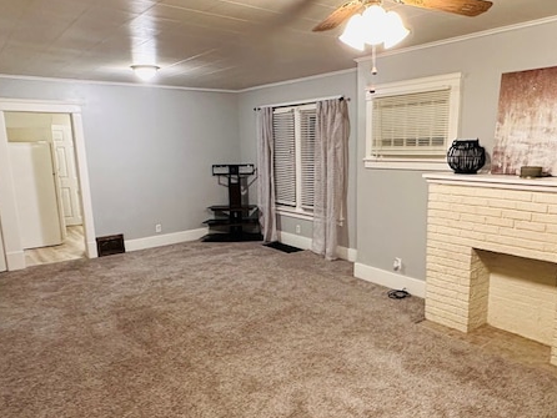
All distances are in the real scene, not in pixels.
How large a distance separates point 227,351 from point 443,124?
109 inches

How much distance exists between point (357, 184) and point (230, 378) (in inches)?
108

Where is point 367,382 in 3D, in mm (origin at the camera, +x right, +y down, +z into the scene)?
(594, 1150, 2635)

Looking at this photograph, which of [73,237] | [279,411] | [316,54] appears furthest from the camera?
[73,237]

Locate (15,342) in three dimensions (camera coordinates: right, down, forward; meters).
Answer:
(-2.14, 1.10, 3.45)

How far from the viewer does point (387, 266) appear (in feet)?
14.4

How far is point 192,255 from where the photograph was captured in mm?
5989

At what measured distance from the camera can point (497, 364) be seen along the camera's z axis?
2.78m

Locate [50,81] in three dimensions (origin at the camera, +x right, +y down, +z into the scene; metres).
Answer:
(-2.91, -1.62, 5.53)

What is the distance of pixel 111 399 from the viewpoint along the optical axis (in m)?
2.60

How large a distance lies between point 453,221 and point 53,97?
16.9 feet

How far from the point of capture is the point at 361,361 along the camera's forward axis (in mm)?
2900

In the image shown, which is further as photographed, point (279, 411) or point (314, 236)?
point (314, 236)

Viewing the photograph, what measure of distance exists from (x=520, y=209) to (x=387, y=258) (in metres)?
1.73

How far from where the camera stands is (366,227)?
181 inches

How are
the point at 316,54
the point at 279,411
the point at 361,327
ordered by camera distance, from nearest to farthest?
the point at 279,411, the point at 361,327, the point at 316,54

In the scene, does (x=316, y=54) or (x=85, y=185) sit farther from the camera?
(x=85, y=185)

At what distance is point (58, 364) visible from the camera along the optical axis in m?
3.05

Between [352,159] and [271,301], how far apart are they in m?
2.14

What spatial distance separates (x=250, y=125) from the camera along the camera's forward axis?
277 inches

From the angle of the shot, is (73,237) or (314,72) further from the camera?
(73,237)

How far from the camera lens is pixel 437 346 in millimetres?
3072

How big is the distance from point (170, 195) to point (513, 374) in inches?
212
